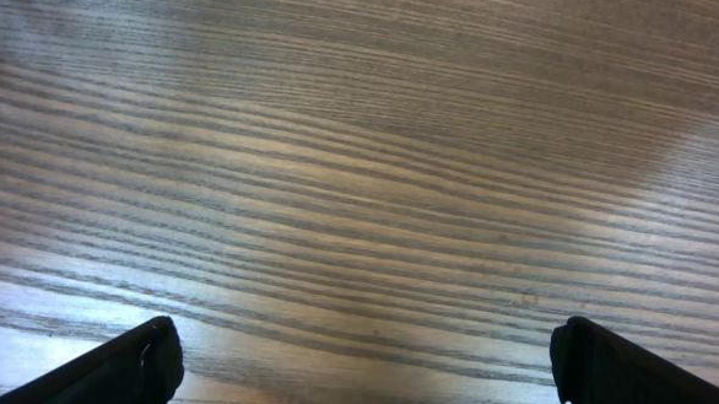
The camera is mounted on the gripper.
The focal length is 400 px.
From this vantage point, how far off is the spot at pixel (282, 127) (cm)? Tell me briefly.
The camera is 19.3 centimeters from the spot at pixel (282, 127).
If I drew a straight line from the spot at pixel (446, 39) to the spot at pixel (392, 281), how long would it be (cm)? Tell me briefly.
About 12.4 centimeters apart.
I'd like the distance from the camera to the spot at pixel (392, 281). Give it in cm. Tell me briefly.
20.5 centimeters from the camera.
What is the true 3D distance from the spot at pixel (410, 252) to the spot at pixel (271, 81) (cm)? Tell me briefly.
Around 10.8 centimeters.
